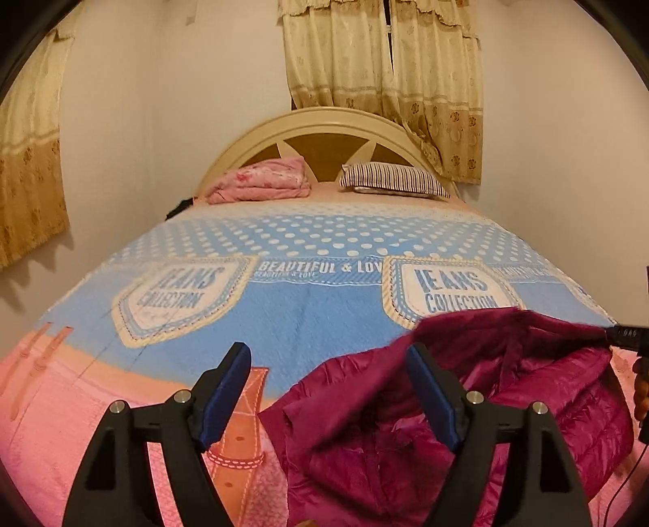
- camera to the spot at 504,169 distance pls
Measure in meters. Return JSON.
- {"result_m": 1.477}
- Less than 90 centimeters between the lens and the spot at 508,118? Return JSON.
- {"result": false}
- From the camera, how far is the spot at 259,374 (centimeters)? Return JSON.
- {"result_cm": 29.7}
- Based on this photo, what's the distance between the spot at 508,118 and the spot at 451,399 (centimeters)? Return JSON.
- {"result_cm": 223.6}
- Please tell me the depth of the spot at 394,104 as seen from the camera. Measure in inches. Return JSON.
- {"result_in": 51.4}
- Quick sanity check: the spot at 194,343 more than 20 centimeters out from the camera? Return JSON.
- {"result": true}
